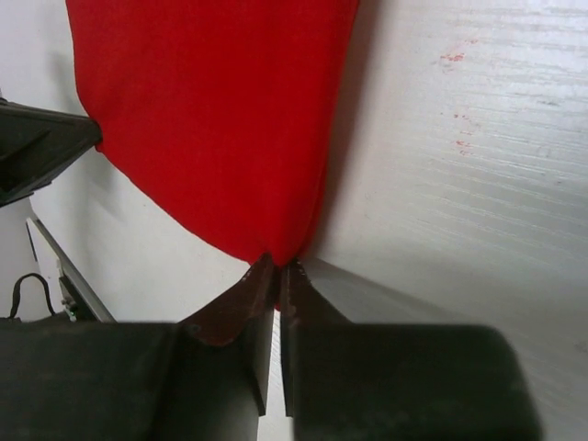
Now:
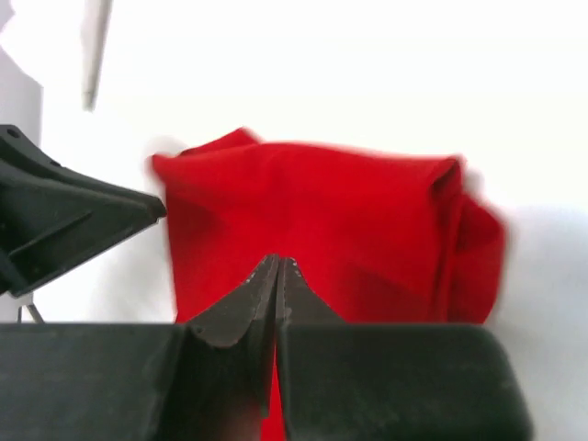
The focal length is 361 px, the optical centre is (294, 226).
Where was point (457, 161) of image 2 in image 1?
out of view
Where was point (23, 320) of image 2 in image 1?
[34, 234]
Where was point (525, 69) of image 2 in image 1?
out of view
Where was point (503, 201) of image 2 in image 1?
out of view
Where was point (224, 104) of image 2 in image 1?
out of view
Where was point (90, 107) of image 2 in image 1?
out of view
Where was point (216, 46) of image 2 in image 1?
out of view
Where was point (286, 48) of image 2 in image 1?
out of view
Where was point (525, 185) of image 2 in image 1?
out of view
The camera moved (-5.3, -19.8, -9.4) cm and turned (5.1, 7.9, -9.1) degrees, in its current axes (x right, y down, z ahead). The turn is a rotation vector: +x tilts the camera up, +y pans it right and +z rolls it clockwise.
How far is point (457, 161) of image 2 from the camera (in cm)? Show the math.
Same point in image 1: out of view, so can't triangulate
Depth by eye ≈ 17.2 cm
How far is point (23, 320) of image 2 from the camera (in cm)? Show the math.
Same point in image 1: (34, 234)
Lens distortion: small
With the camera's turn undone = (34, 234) rotated by (-5.1, -7.9, 9.1) degrees = (-51, 218)
Shift in y = 218 − 320 = -102 px
Pixels from centre = 218 − 226 = -8 px
Depth = (focal length × move down − pixels from centre × move ahead) ÷ shift = (361 × (-19.8) − (-8) × (-9.4)) ÷ (-102) = (-7147.8 − 75.2) ÷ (-102) = -7223 ÷ (-102) = 70.8 cm
